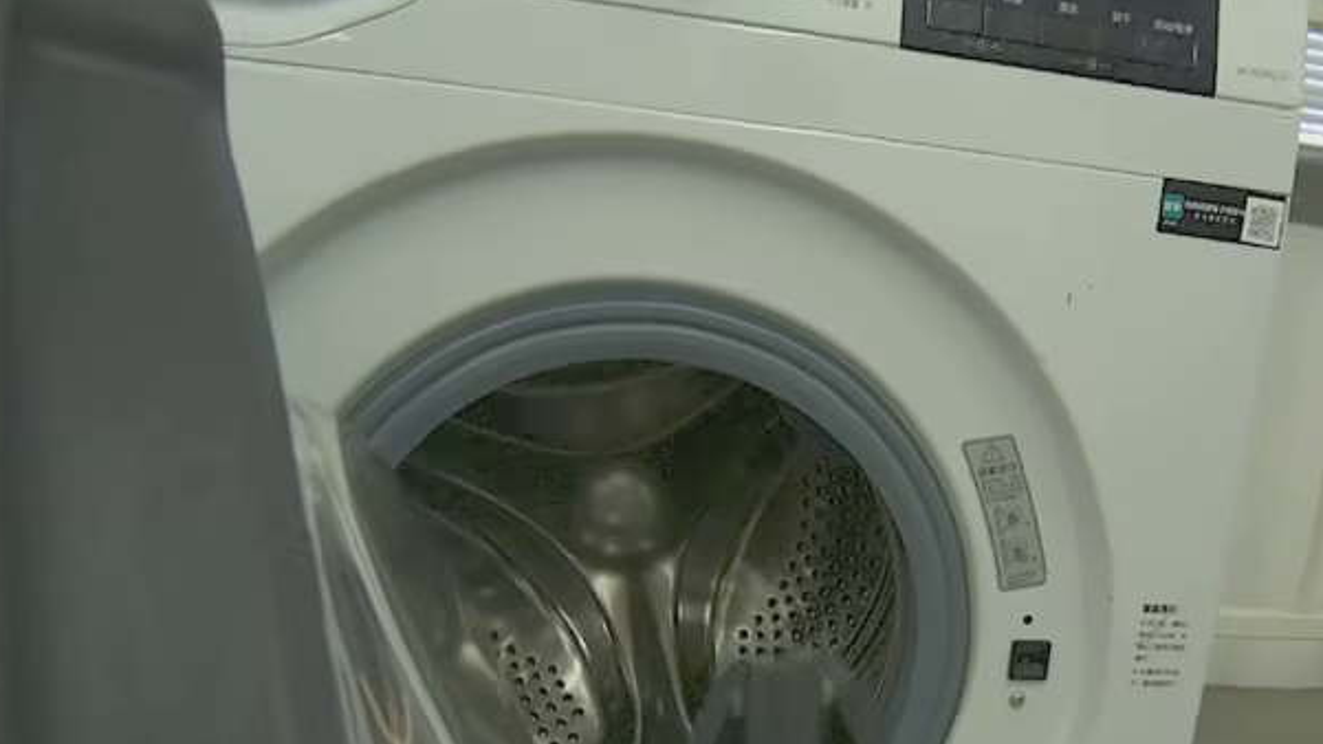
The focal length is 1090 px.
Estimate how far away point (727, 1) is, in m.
0.424
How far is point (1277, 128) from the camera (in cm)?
48.1
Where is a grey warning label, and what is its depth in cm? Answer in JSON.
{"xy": [996, 452], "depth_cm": 51.2}
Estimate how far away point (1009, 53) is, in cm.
45.0
